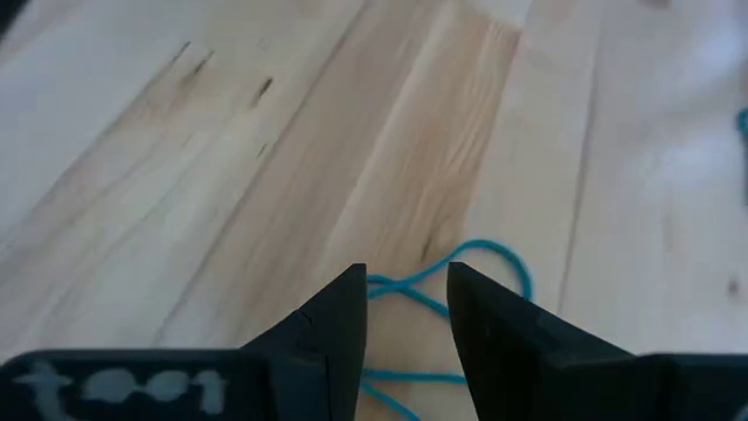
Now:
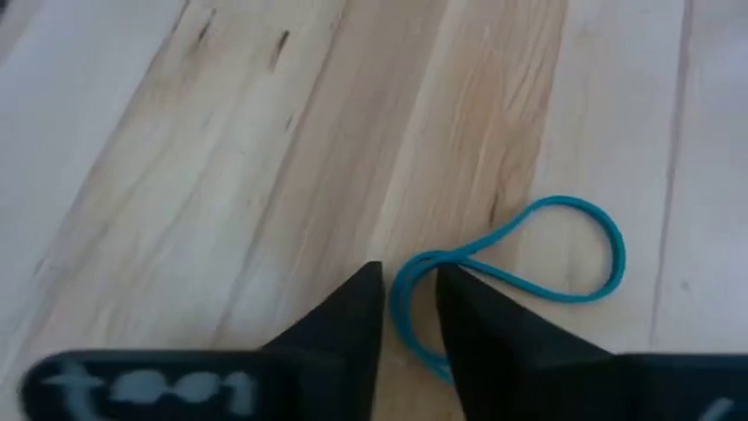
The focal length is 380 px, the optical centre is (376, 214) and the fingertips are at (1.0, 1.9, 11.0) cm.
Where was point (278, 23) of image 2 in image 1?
[265, 71]
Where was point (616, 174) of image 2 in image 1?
[528, 230]
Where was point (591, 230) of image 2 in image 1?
[508, 270]
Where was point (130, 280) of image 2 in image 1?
[86, 271]
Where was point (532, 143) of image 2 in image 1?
[464, 197]
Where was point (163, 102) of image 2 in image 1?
[150, 120]
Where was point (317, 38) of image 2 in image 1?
[295, 88]
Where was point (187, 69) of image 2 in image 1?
[177, 97]
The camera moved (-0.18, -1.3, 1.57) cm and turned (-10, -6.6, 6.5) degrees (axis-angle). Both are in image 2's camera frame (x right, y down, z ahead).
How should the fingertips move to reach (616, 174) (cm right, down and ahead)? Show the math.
In image 1: (528, 230)
Lens distortion: small
Corrected for the turn = (528, 230) rotated by (10, 6.6, -6.5) degrees = (581, 141)
Parallax in x = 581 - 616 = -35 px
Pixels from centre = 581 - 376 = 205 px
Depth = (focal length * move right - pixels from centre * move ahead) / parallax = (380 * (-0.18) - 205 * 1.57) / (-35) = (-68.4 - 321.85) / (-35) = -390.25 / (-35) = 11.2 cm
Right of the camera = (x - centre x) * depth / focal length = (616 - 376) * 11.2 / 380 = 7.1 cm
Down from the camera = (y - centre y) * depth / focal length = (174 - 214) * 11.2 / 380 = -1.2 cm
From the fingertips = (right, down, depth) - fingertips = (7.1, -1.2, 11.2) - (1.0, 1.9, 11.0) = (6.1, -3.1, 0.2) cm
Would closing now pinch that exact spot? no
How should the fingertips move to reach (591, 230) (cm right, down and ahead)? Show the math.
In image 1: (508, 270)
Lens distortion: small
Corrected for the turn = (508, 270) rotated by (10, 6.6, -6.5) degrees = (560, 186)
Parallax in y = 186 - 230 = -44 px
Pixels from centre = 186 - 214 = -28 px
Depth = (focal length * move down - pixels from centre * move ahead) / parallax = (380 * (-1.3) - (-28) * 1.57) / (-44) = (-494 - (-43.96)) / (-44) = -450.04 / (-44) = 10.2 cm
Right of the camera = (x - centre x) * depth / focal length = (591 - 376) * 10.2 / 380 = 5.8 cm
Down from the camera = (y - centre y) * depth / focal length = (230 - 214) * 10.2 / 380 = 0.4 cm
From the fingertips = (right, down, depth) - fingertips = (5.8, 0.4, 10.2) - (1.0, 1.9, 11.0) = (4.8, -1.5, -0.8) cm
Would closing now pinch that exact spot? maybe
